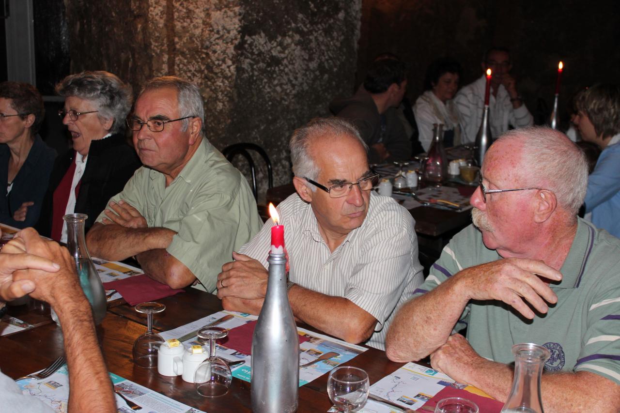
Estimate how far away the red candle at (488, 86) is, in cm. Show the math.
Edges: (488, 68), (487, 105)
Actual span ≈ 27.4 cm
Span in the image = √((488 - 487)² + (105 - 68)²) = 37 px
Focal length ≈ 600 px
Distance = focal length · actual span / span in the image = 600 · 27.4 / 37 = 444.3 cm
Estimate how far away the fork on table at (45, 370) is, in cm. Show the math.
Edges: (18, 380), (63, 356)
Actual span ≈ 13.4 cm
Span in the image = √((63 - 18)² + (380 - 356)²) = 51 px
Distance = focal length · actual span / span in the image = 600 · 13.4 / 51 = 157.6 cm
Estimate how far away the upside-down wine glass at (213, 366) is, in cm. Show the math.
Edges: (213, 326), (213, 397)
Actual span ≈ 17.9 cm
Span in the image = 397 - 326 = 71 px
Distance = focal length · actual span / span in the image = 600 · 17.9 / 71 = 151.3 cm
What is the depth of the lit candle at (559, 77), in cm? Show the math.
Edges: (561, 61), (557, 93)
Actual span ≈ 26.7 cm
Span in the image = √((561 - 557)² + (93 - 61)²) = 32 px
Distance = focal length · actual span / span in the image = 600 · 26.7 / 32 = 500.6 cm
